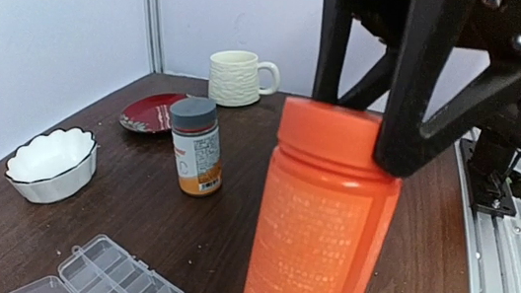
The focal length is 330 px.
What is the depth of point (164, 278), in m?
0.290
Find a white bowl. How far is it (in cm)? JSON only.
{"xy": [41, 183], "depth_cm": 33.1}
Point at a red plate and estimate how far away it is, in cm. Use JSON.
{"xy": [147, 114], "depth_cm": 55.7}
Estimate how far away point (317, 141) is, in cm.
10.6
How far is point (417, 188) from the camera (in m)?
0.422
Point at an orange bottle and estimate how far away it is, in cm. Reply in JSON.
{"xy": [329, 198], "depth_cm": 10.7}
